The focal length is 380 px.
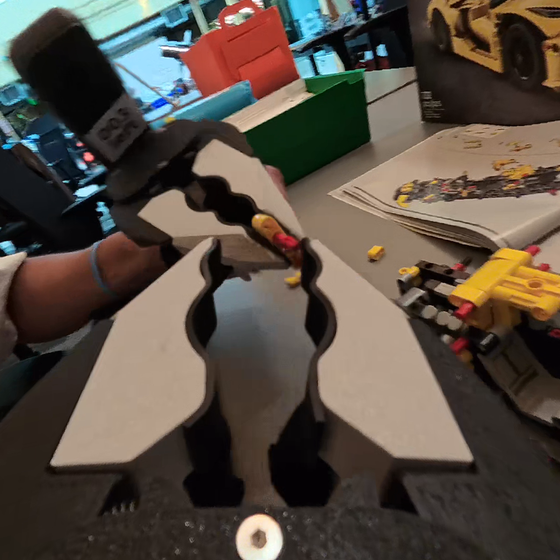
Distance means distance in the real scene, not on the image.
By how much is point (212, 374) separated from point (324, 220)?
0.38 metres

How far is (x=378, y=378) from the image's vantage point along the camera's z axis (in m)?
0.08

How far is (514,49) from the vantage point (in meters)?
0.41

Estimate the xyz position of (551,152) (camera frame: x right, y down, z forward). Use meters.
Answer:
(0.239, -0.113, 0.344)

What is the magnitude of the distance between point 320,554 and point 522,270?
0.546 ft

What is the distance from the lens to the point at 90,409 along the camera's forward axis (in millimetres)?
70

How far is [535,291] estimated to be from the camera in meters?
0.16

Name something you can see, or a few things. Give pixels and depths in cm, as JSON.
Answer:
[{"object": "red pin", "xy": [287, 240], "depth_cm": 16.3}, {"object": "table", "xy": [351, 235], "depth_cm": 38.9}, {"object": "green bin", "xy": [307, 119], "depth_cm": 54.0}, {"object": "open instruction booklet", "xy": [496, 192], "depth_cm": 33.1}]

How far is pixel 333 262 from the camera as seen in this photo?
0.12 metres

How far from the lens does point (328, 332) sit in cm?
9.3

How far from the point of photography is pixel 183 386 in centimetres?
7.5

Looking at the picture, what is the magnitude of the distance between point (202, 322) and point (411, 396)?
0.179 ft

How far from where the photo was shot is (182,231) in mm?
190

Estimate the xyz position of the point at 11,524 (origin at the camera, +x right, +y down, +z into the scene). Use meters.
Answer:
(-0.039, 0.036, 0.053)

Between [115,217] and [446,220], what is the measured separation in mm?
253
